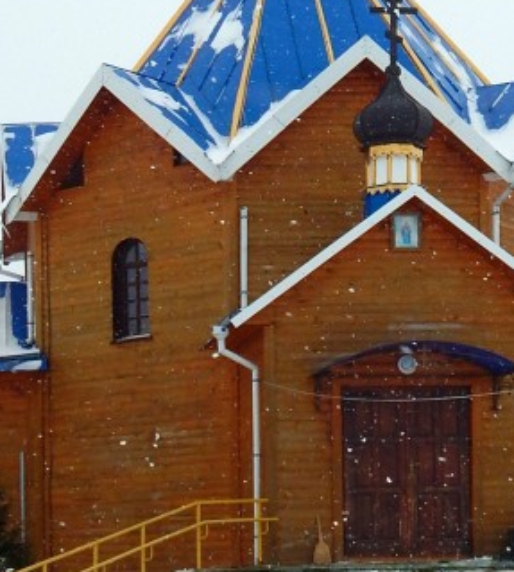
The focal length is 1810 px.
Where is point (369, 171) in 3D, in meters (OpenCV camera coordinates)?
(1.14, -1.16, 18.19)

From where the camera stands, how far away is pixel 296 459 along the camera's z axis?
17.2 meters

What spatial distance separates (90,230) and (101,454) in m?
2.48

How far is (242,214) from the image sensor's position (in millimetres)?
18832

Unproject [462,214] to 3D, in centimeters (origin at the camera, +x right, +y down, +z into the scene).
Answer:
(222, -77, 1944)

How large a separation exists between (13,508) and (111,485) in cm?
152

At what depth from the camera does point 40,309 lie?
2095 cm

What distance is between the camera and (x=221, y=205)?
18949 mm

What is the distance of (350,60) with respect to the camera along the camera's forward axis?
19133 millimetres

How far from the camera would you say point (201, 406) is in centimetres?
1885

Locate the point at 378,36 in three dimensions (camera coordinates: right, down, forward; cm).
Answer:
(139, -284, 2049)

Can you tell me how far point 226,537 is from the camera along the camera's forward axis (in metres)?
18.5

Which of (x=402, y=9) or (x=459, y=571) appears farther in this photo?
(x=402, y=9)

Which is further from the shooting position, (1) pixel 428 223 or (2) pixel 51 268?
(2) pixel 51 268

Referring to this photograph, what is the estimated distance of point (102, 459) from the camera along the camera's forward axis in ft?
65.1

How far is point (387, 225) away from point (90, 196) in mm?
4220

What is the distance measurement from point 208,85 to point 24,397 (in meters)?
4.14

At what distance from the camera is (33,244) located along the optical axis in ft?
69.9

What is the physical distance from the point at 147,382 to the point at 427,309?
351 centimetres

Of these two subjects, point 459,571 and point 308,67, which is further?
point 308,67

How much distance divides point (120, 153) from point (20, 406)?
322cm
